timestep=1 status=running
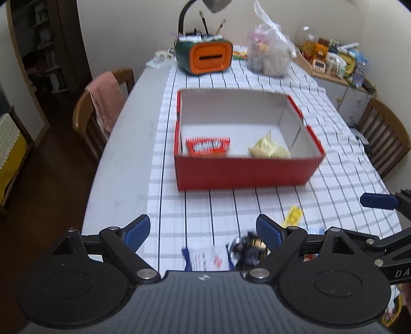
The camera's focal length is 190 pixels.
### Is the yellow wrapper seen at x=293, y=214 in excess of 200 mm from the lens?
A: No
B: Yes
B

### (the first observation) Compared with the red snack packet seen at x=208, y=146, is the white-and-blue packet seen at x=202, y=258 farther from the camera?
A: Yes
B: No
B

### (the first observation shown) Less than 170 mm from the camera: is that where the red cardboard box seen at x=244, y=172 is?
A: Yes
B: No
B

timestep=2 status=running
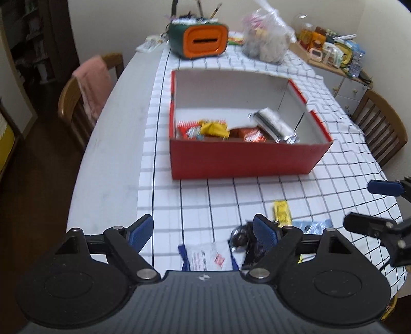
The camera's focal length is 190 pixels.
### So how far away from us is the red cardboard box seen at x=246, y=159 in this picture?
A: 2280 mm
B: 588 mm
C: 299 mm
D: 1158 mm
C

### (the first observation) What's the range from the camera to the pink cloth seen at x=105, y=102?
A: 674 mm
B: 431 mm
A

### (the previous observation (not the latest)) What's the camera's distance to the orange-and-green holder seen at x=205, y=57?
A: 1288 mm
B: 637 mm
B

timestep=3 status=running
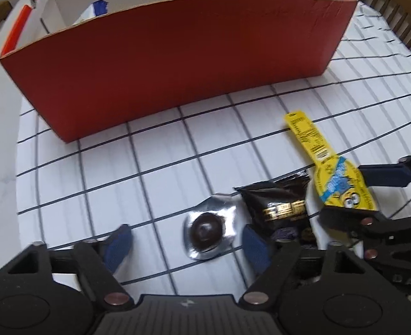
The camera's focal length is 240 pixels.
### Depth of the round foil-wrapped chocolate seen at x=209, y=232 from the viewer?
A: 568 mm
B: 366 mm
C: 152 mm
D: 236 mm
C

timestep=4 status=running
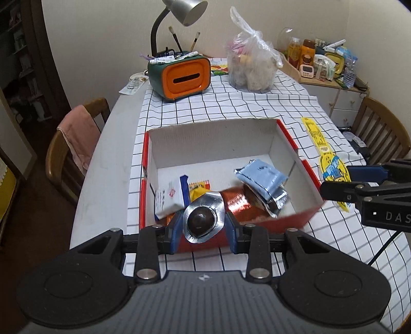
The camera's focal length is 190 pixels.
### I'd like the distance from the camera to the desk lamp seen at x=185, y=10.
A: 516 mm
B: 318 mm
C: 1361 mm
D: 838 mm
A

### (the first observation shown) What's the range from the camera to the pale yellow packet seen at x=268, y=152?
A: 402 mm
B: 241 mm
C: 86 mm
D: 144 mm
A

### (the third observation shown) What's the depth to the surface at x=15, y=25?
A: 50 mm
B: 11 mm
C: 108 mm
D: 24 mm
C

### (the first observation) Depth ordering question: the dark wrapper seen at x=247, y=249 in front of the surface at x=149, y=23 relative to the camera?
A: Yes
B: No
A

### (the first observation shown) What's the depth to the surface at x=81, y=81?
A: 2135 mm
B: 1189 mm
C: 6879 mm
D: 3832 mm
A

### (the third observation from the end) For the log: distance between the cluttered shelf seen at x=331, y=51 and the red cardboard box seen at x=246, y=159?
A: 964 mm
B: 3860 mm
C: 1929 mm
A

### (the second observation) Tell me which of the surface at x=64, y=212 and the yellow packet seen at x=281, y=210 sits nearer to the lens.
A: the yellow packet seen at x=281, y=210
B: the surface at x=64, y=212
A

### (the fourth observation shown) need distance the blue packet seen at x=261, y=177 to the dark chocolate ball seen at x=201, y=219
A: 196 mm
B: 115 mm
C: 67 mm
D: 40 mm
A

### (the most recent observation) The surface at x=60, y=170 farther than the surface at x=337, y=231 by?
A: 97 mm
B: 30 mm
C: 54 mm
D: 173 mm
D

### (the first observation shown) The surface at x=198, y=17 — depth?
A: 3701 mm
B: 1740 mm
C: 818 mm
C

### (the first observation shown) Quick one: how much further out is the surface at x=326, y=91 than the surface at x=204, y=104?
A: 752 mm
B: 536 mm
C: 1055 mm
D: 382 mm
D

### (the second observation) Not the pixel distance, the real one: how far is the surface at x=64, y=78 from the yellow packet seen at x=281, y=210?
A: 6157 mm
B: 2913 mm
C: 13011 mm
B

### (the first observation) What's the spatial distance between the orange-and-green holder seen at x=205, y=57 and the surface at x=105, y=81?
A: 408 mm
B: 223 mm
A

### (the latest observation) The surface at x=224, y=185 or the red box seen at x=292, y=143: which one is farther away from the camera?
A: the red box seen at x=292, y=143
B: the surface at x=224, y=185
B

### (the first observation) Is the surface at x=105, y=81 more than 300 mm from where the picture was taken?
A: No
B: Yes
B

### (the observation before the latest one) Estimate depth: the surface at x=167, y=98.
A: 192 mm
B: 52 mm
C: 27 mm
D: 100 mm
A

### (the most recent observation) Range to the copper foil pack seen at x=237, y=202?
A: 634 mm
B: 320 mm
B

